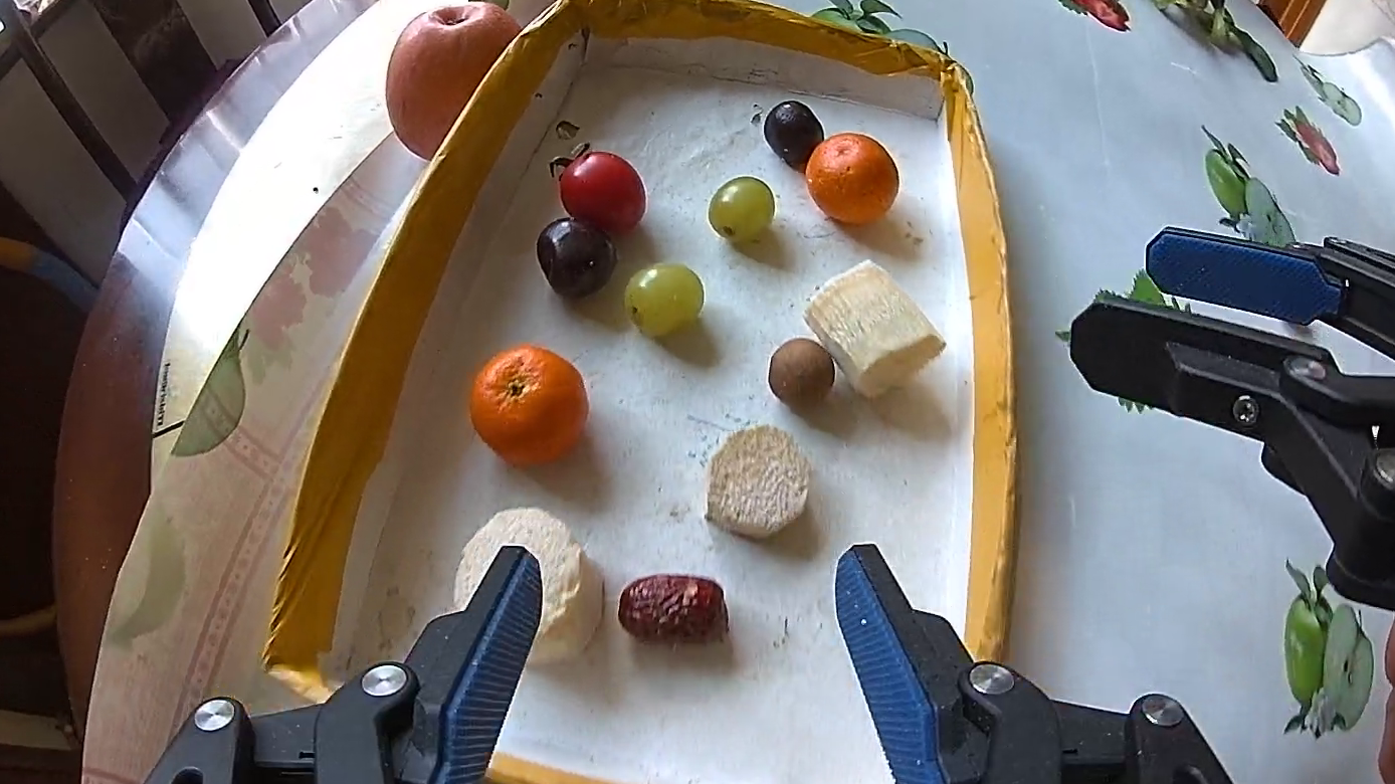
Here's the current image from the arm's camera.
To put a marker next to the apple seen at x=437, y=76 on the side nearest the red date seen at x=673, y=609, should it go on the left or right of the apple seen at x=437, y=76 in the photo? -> Right
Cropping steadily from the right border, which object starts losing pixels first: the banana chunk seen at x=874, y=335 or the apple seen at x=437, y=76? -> The banana chunk
